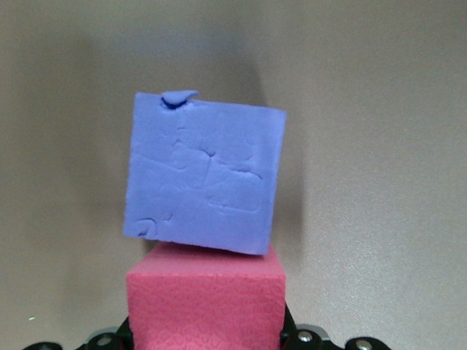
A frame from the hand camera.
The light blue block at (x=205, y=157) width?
approximately 59 millimeters
